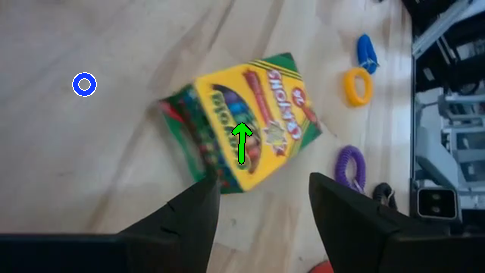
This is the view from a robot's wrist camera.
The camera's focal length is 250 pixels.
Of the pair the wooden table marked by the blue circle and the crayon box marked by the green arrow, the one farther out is the crayon box.
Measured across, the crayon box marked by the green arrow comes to 7.3 cm.
